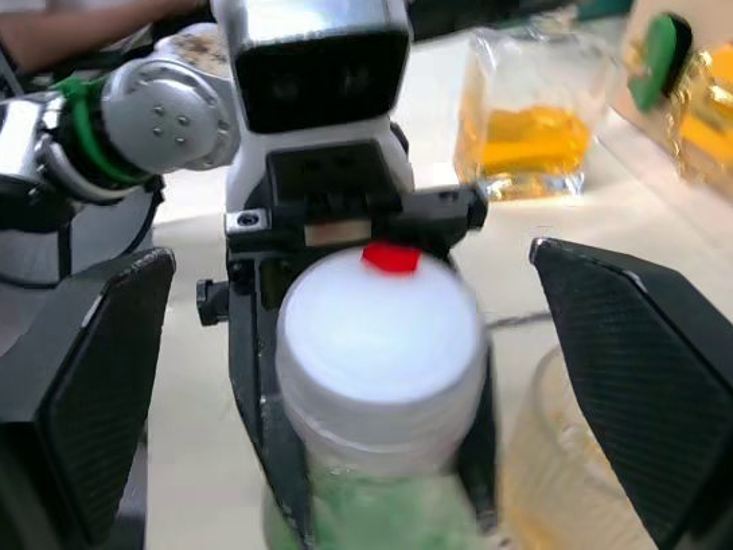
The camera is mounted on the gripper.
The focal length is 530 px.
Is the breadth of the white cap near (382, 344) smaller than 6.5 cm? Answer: Yep
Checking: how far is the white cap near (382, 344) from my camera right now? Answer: 87 mm
